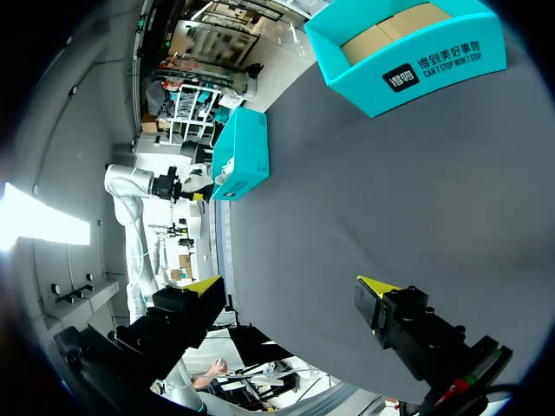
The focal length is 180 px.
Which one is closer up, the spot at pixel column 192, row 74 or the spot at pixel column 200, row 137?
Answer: The nearer to the camera, of the spot at pixel column 192, row 74 and the spot at pixel column 200, row 137, is the spot at pixel column 192, row 74.
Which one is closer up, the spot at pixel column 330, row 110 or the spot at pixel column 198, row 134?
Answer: The nearer to the camera, of the spot at pixel column 330, row 110 and the spot at pixel column 198, row 134, is the spot at pixel column 330, row 110.
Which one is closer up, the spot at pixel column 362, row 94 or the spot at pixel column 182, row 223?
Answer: The nearer to the camera, of the spot at pixel column 362, row 94 and the spot at pixel column 182, row 223, is the spot at pixel column 362, row 94.
